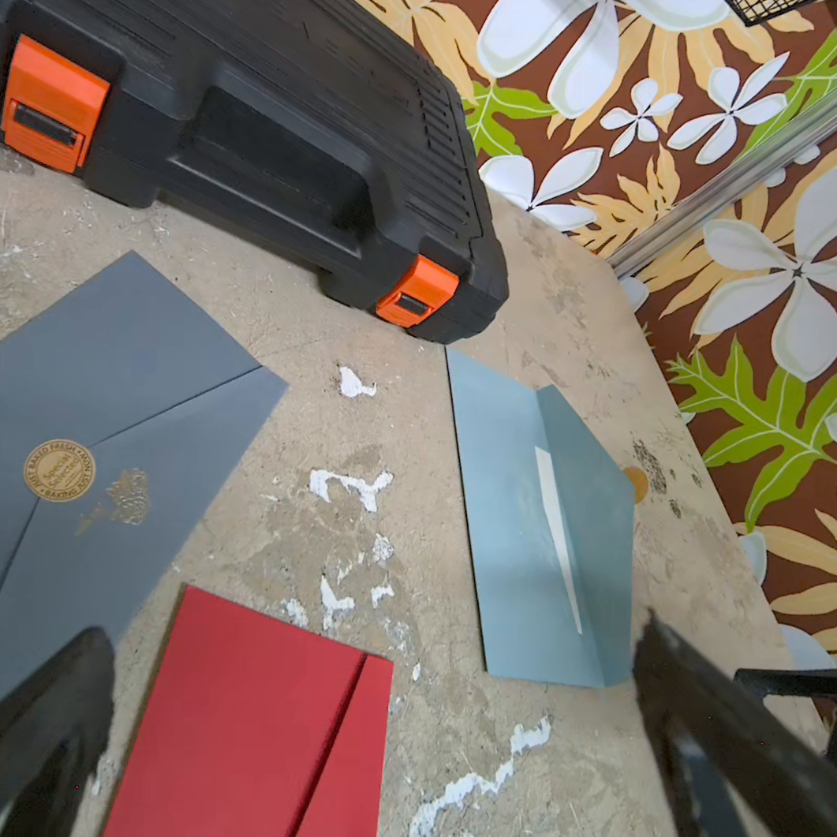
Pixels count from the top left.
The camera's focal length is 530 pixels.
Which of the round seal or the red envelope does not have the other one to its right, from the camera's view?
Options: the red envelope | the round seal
the red envelope
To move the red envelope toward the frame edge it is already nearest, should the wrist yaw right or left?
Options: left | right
right
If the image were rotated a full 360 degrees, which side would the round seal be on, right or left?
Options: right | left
left
